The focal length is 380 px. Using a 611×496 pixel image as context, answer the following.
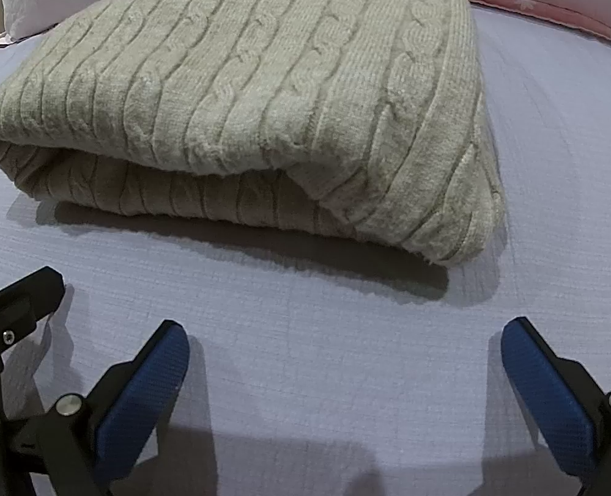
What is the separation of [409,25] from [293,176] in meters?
0.061

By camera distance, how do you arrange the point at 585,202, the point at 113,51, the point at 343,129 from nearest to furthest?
the point at 343,129 → the point at 113,51 → the point at 585,202

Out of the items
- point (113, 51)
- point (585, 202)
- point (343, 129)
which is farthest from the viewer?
point (585, 202)

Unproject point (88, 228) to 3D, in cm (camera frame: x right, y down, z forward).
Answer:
(-10.2, -0.8, 15.5)

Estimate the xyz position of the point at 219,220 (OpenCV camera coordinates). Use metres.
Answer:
(-0.035, -0.011, 0.149)

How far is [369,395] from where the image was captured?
4.30 inches

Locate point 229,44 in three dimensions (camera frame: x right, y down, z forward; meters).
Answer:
(-0.027, -0.067, 0.110)

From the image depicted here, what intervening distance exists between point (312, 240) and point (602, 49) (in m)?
0.330

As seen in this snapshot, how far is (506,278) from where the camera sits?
0.124m

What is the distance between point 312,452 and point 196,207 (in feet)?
0.313

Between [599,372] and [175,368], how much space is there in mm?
145

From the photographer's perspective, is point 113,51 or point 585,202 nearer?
point 113,51

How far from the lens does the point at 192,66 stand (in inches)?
4.26

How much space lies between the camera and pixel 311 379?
114 mm

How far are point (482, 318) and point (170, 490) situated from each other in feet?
0.392

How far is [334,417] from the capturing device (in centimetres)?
10.7

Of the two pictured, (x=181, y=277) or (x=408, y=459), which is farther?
(x=181, y=277)

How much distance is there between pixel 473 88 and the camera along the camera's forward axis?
0.094 m

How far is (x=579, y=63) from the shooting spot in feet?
0.681

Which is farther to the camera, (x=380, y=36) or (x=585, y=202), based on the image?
(x=585, y=202)

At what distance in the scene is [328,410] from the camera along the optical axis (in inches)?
4.25

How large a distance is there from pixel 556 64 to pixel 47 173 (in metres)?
0.327

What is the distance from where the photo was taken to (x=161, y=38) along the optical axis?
0.377 ft
